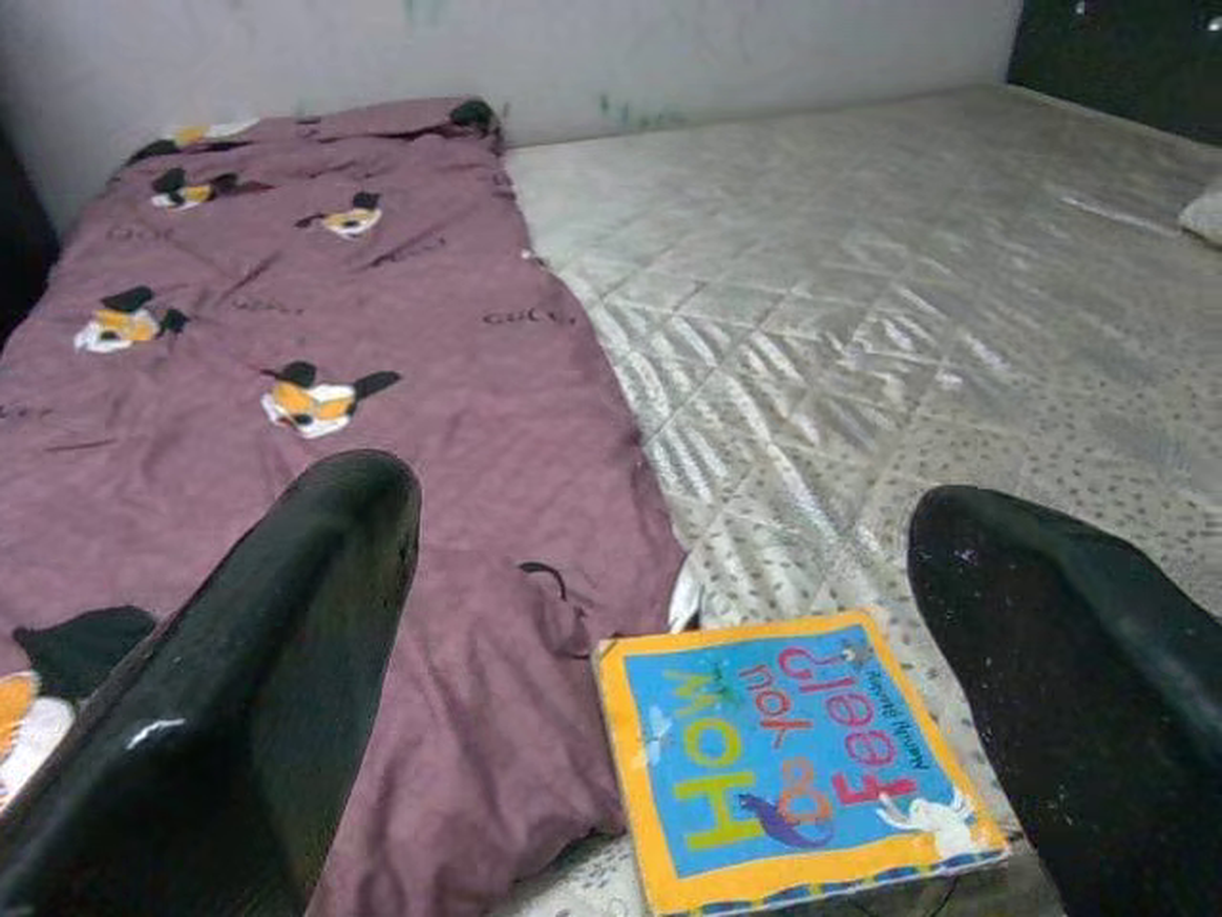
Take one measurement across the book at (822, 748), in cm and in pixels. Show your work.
True size ≈ 18.7 cm
Edges: (621, 788), (936, 726)
Size in pixels = √((936 - 621)² + (788 - 726)²) = 321 px
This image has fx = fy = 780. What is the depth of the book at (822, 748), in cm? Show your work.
Distance from the camera = focal length × true size / size in pixels = 780 × 18.7 / 321 = 45.4 cm
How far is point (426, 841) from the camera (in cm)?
35.8
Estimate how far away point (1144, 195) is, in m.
1.116
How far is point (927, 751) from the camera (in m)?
0.435
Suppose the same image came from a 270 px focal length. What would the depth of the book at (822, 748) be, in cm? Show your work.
Distance from the camera = focal length × true size / size in pixels = 270 × 18.7 / 321 = 15.7 cm
